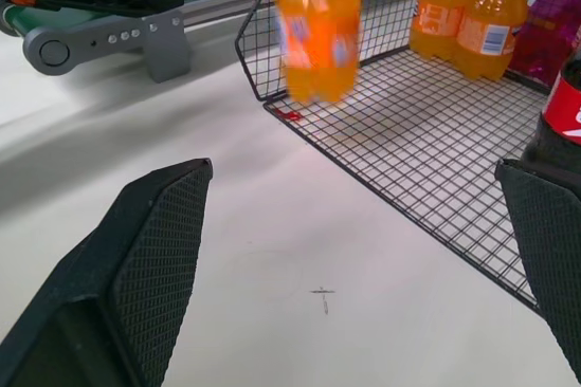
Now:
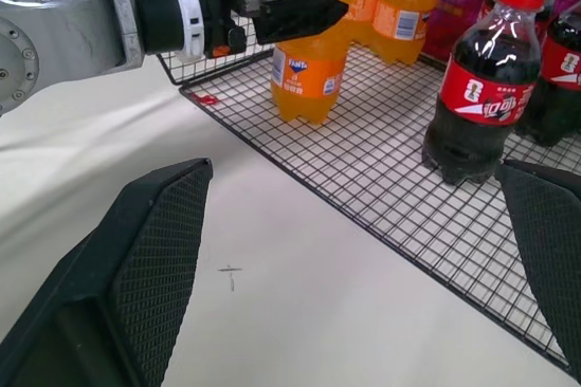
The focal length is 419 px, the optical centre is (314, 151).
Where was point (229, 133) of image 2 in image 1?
[314, 150]
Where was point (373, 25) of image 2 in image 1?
[457, 40]
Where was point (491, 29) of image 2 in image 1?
out of view
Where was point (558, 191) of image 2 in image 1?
on the gripper
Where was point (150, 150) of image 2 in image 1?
[239, 166]
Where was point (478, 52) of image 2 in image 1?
out of view
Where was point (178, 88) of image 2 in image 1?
[262, 103]
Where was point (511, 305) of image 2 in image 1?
out of view
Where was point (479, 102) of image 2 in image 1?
out of view
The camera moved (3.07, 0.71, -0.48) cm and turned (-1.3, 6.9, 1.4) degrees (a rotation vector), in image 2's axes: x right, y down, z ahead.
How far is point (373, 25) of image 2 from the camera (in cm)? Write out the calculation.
Match in image 1: (457, 40)
Lens distortion: small
Without the rotation = (457, 40) rotated by (1.3, -6.9, -1.4) degrees = (401, 31)
Disparity in x = 401 - 373 = 28 px
Pixels from centre = 401 - 314 = 87 px
Depth = (focal length * move right - pixels from centre * move ahead) / disparity = (419 * 3.07 - 87 * (-0.48)) / 28 = (1286.33 - (-41.76)) / 28 = 1328.09 / 28 = 47.4 cm
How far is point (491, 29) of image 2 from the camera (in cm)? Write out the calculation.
Match in image 1: out of view, so can't triangulate
Depth ~ 27.7 cm
